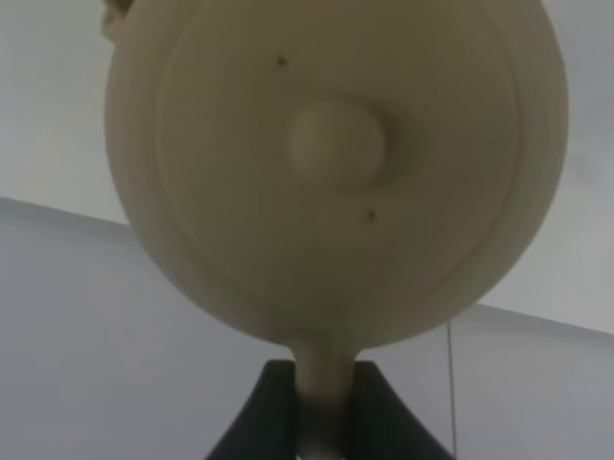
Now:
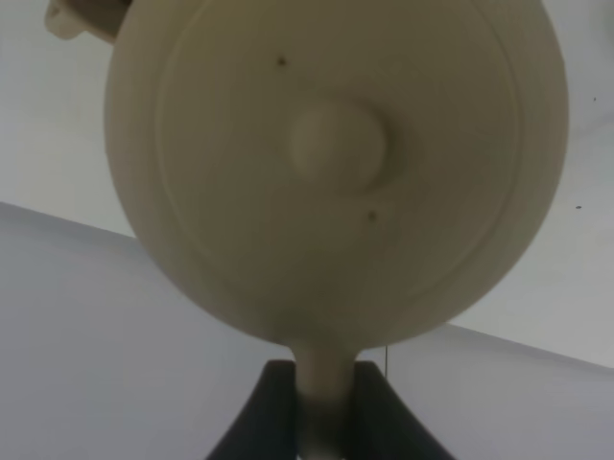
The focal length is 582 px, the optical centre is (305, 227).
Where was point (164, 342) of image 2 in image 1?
[230, 336]
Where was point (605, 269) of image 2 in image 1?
out of view
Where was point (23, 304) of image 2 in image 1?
[98, 303]
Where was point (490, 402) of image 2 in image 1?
[560, 387]
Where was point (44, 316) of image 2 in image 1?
[118, 314]
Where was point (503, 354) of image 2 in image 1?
[571, 337]
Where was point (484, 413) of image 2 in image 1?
[554, 398]
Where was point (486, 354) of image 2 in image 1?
[553, 337]
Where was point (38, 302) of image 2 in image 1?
[112, 300]
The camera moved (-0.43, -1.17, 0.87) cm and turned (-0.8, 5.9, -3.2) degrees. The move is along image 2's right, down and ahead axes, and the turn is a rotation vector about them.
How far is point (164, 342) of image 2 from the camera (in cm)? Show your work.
Same point in image 1: (230, 336)
Lens distortion: small
Corrected for the turn = (230, 336) rotated by (0.8, -5.9, 3.2) degrees = (162, 324)
Shift in y = 324 - 342 = -18 px
Pixels from centre = 324 - 227 = 97 px
Depth = (focal length · move down - pixels from centre · move ahead) / shift = (582 · (-1.17) - 97 · 0.87) / (-18) = (-680.94 - 84.39) / (-18) = -765.33 / (-18) = 42.5 cm
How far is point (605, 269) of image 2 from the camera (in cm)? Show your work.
Same point in image 1: out of view, so can't triangulate
Estimated depth ≈ 36.1 cm
